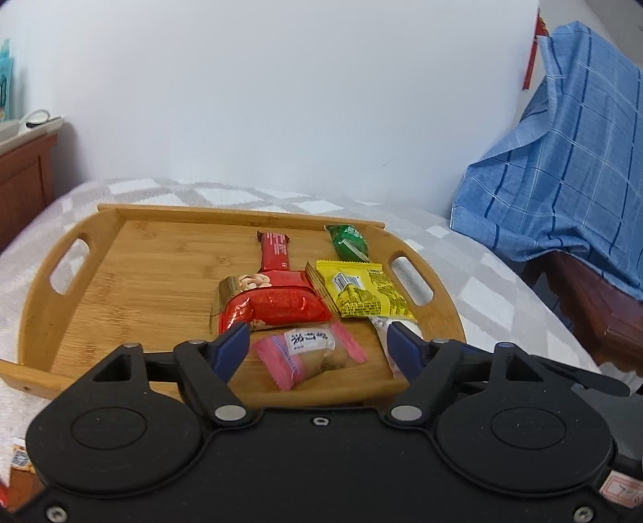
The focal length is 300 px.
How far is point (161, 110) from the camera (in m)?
0.462
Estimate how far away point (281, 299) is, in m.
0.211
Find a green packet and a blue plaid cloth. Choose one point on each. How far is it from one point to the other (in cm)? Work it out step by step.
Green packet: at (349, 244), depth: about 30.6 cm
Blue plaid cloth: at (561, 184), depth: about 55.8 cm
Offset across the image: about 60.1 cm
Depth offset = 55.8 - 30.6 = 25.2 cm
Distance = sqrt(offset across the image^2 + depth offset^2) = sqrt(60.1^2 + 25.2^2) = 65.2 cm
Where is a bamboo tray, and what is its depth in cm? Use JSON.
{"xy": [146, 280], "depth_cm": 23.7}
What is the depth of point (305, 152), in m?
0.576
